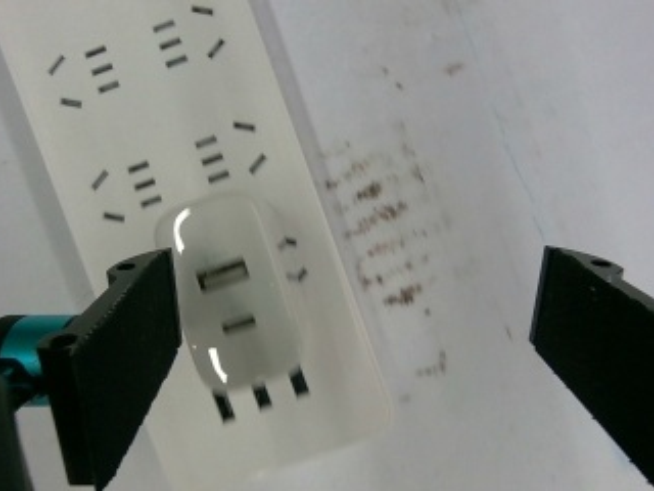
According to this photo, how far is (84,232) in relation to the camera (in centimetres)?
15.1

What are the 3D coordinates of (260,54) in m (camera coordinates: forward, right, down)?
(0.151, -0.023, -0.066)

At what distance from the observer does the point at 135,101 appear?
15.0 cm

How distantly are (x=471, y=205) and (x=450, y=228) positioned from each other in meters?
0.012

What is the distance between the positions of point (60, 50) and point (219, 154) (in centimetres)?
6.6

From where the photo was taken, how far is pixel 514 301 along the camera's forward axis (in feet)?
0.616

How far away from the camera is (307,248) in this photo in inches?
6.08

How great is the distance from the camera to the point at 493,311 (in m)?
0.188

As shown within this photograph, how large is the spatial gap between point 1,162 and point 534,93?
22.1 centimetres

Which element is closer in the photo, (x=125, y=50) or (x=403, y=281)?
(x=125, y=50)

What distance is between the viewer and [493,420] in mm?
190

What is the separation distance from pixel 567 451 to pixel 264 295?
0.147 meters

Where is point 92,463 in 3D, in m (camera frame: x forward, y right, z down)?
(0.065, -0.035, 0.033)

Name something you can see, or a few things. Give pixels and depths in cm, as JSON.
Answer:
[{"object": "white USB charger", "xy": [234, 297], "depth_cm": 15.4}, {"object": "white power strip", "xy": [172, 113], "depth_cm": 15.0}]

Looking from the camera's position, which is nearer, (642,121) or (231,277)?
(231,277)

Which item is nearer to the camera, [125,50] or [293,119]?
[125,50]

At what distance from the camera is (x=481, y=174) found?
18.5 cm

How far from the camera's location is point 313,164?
181 millimetres
